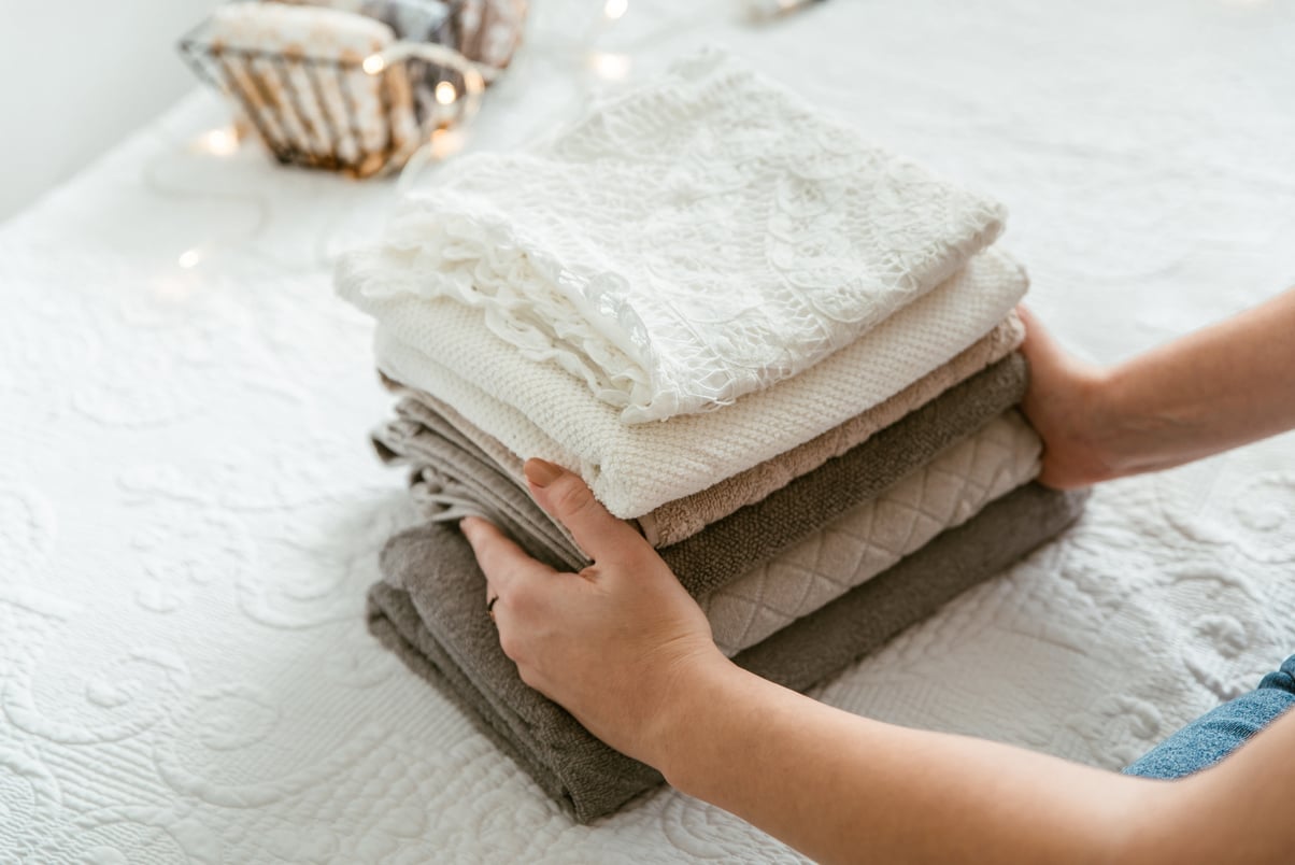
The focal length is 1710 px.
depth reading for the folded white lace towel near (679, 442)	859mm
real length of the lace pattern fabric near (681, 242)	363mm
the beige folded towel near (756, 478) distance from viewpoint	905mm
